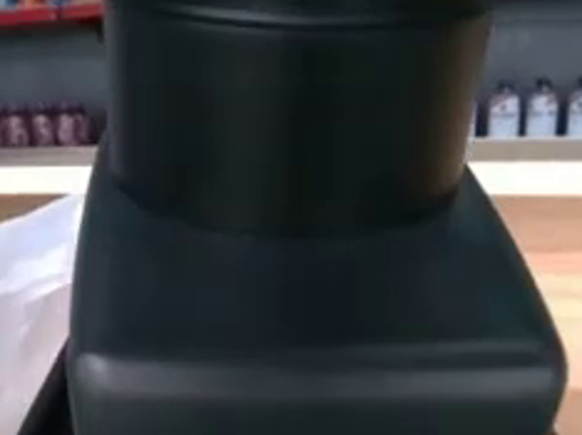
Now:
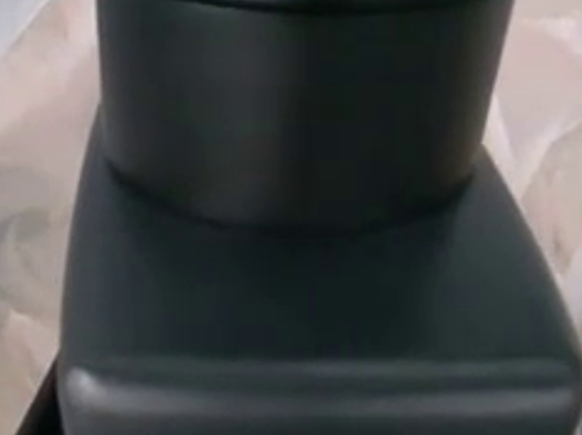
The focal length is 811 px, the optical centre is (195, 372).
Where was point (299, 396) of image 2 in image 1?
on the gripper
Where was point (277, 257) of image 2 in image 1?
on the gripper
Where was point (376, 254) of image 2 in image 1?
on the gripper
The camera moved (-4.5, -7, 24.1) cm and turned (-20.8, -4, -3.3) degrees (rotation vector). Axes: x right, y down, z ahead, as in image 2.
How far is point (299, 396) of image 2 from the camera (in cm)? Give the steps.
Match in image 1: it moves with the camera, so can't triangulate
Depth ≈ 5.5 cm
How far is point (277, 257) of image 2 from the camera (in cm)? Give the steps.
Match in image 1: it moves with the camera, so can't triangulate
Depth ≈ 6.3 cm
